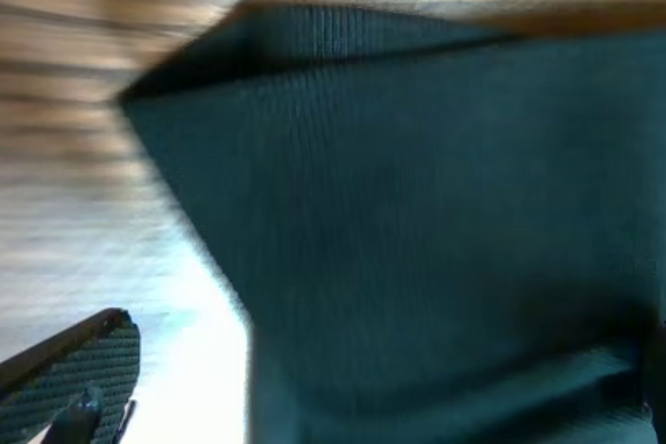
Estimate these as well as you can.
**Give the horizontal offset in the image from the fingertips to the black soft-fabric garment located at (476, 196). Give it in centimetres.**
2.0 centimetres right

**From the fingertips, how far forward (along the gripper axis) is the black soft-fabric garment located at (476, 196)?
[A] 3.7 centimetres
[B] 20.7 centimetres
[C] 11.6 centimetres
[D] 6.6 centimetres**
A

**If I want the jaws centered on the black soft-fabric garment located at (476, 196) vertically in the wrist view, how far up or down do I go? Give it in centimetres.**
0.8 centimetres up

